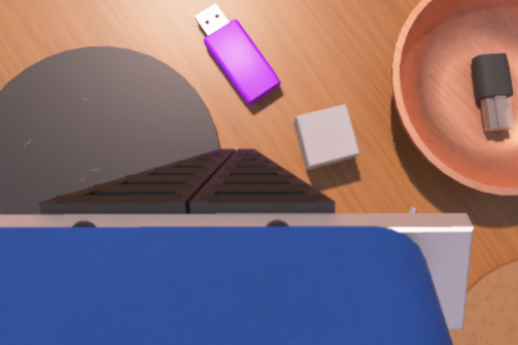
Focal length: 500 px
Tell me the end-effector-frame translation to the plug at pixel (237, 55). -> left: 0.014 m; up: 0.013 m; forward: 0.089 m
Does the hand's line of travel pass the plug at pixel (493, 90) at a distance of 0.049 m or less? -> no
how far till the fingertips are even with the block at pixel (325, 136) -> 0.064 m
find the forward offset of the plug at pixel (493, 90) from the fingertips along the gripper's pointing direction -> 0.089 m
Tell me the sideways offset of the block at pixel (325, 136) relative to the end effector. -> right: 0.025 m
